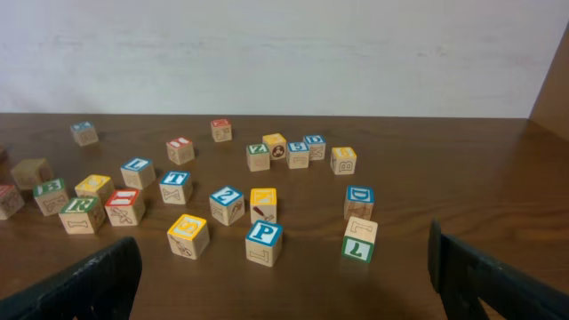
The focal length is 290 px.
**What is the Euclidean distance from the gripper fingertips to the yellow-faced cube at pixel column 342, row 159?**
approx. 34.5 centimeters

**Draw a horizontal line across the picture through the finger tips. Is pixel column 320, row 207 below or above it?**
above

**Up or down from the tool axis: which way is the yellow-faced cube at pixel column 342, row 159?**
down

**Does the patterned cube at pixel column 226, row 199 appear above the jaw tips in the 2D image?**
yes

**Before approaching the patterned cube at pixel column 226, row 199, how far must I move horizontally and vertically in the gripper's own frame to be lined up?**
6.5 centimeters left / 11.1 centimeters down

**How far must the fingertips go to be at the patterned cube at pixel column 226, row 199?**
approx. 24.8 centimeters

